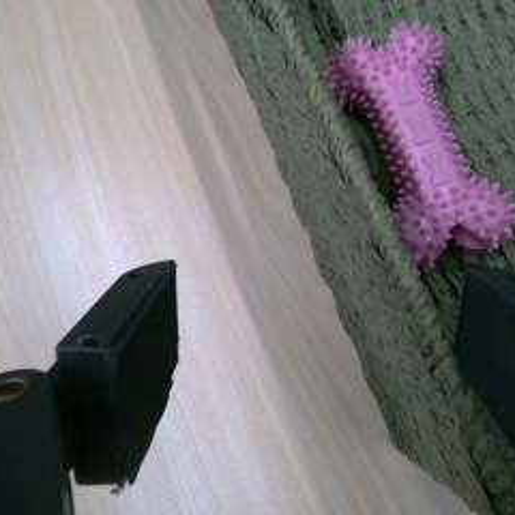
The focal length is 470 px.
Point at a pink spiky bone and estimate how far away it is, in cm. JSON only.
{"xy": [453, 207], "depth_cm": 19.8}
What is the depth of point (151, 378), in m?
0.083
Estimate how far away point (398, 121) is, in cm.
21.0
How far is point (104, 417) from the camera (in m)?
0.069
